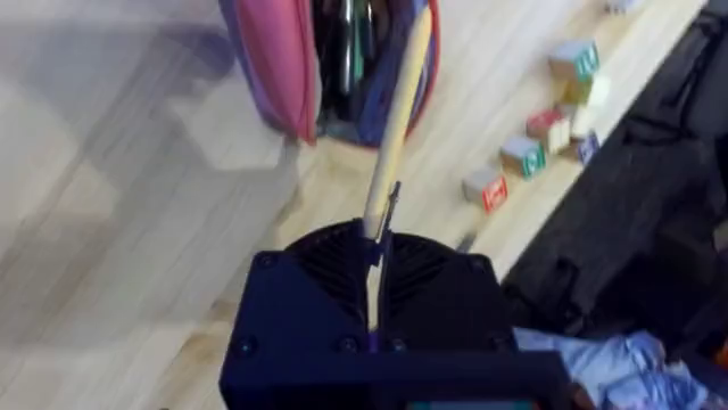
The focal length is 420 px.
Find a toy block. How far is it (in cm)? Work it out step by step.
Pixel: (521, 149)
Opposite edges: (504, 145), (543, 166)
Apparent size = √((543 − 504)² + (166 − 145)²) = 44 px
Actual size ≈ 4.6 cm
Depth = focal length × actual size / apparent size = 420 × 4.6 / 44 = 43.9 cm
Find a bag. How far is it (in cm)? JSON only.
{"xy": [271, 30], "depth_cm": 21.5}
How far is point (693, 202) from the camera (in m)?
2.98
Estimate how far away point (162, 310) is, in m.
0.32
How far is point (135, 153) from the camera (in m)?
0.27
